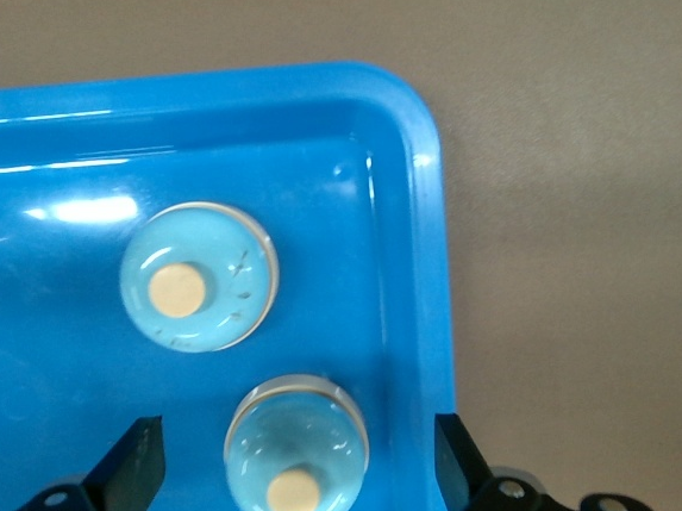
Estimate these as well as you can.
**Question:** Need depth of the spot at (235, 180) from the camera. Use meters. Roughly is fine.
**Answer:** 0.20m

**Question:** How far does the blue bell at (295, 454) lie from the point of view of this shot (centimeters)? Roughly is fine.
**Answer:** 18cm

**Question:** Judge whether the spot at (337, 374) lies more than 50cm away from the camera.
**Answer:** no

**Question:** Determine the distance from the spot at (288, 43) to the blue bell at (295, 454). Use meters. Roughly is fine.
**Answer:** 0.17m

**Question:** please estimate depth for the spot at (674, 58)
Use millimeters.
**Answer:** 208mm

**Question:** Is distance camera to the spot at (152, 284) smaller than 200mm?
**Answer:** yes

